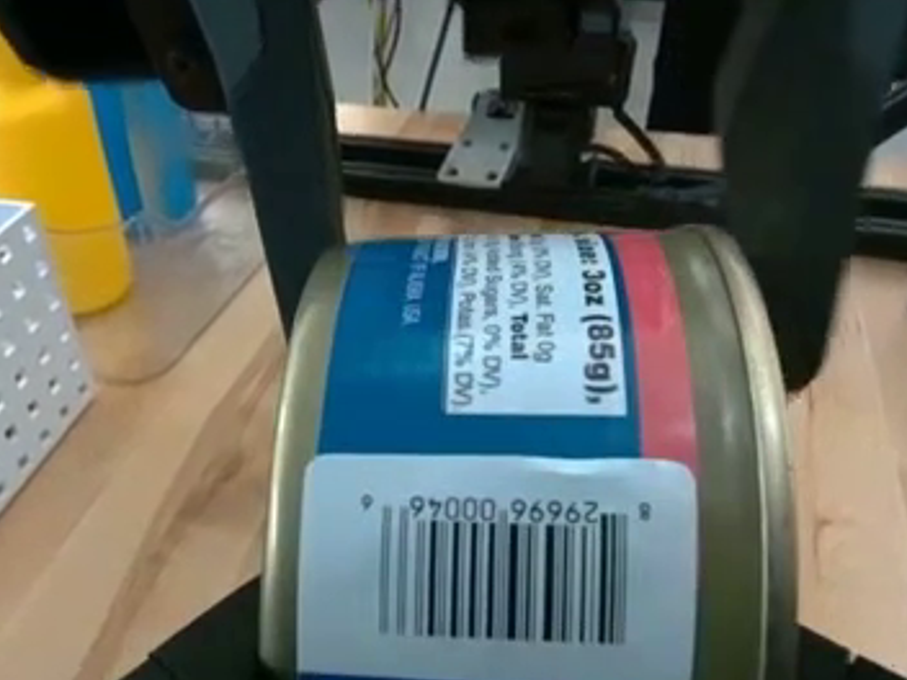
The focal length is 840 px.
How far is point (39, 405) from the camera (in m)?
0.434
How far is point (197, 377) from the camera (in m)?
0.498
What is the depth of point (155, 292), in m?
0.559
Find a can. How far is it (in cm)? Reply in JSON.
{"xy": [532, 614], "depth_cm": 6.9}
